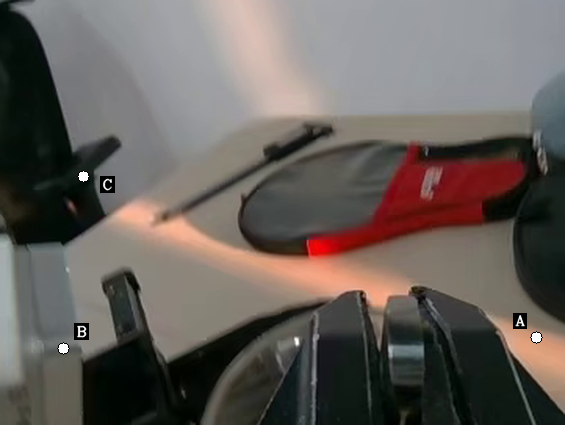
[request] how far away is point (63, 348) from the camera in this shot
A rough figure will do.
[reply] 177 mm
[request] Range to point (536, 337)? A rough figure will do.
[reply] 345 mm
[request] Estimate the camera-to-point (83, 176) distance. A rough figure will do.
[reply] 1146 mm
